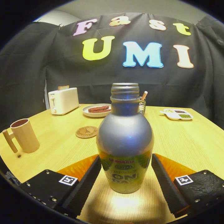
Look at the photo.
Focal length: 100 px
Prompt: Which sits further from the lens, the round brown coaster located at <86, 131> or the small holder located at <142, 104>?
Response: the small holder

Prompt: which of the light wooden table located at <199, 146> and the white divided dish located at <176, 114> does the camera see from farther away
Response: the white divided dish

Prompt: closer one? the white toaster located at <63, 100> / the silver bottle located at <124, 136>
Response: the silver bottle

Prompt: Estimate the distance that separates the silver bottle located at <124, 136> and the white divided dish located at <176, 114>. Round it.
Response: around 49 centimeters

Prompt: Tell me how far into the scene the point at <141, 95> sits, measured from the camera. Round it.
Response: around 76 centimeters

Prompt: What's the camera's distance to the point at <78, 50>? Round it.
Response: around 81 centimeters

